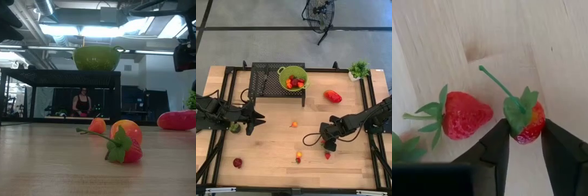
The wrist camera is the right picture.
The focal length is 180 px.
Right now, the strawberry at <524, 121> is 0.02 metres from the gripper tips.
